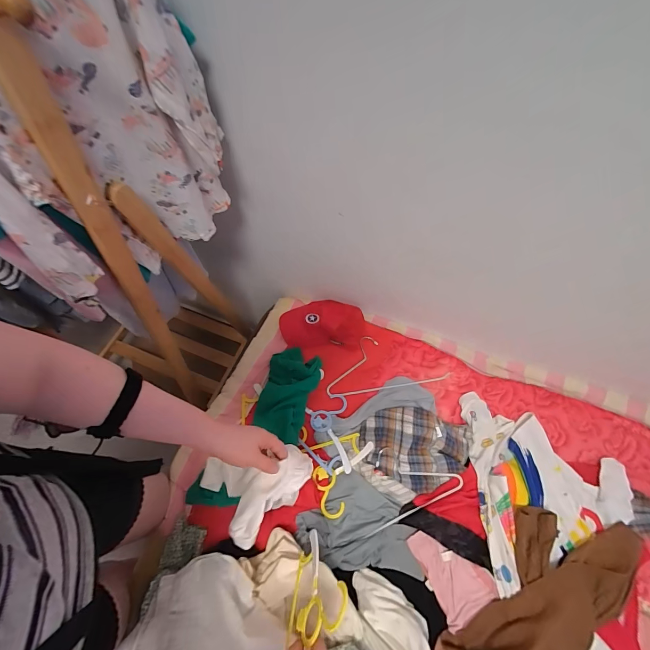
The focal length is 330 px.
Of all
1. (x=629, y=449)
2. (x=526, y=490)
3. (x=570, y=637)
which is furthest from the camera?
(x=629, y=449)

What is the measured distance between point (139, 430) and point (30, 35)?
0.45 meters

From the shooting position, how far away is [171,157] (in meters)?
0.51

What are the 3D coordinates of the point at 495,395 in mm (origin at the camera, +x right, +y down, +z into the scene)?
(473, 196, 904)

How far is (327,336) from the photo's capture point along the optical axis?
924 millimetres

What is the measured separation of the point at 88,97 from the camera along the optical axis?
0.40 meters

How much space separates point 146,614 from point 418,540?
553 millimetres

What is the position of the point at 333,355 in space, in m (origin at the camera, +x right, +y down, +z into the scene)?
(0.025, 0.087, 0.928)

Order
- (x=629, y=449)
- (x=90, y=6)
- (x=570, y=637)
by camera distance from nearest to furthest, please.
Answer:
(x=90, y=6) < (x=570, y=637) < (x=629, y=449)

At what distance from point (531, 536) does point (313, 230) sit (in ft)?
2.96

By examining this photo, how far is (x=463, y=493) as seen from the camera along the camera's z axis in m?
0.76

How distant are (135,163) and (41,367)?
32.2 centimetres

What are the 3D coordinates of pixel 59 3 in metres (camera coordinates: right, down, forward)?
(-0.272, -0.330, 0.334)

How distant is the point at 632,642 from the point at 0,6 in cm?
134.7

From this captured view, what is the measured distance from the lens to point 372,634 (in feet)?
2.06

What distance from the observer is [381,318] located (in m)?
1.03

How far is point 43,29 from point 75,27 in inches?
1.16

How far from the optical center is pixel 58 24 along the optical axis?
0.34 metres

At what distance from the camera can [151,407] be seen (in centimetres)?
42.1

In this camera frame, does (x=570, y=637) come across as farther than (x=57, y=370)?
Yes

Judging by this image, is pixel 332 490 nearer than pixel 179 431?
No

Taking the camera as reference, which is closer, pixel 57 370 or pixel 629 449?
pixel 57 370

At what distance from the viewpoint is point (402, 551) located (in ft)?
2.41
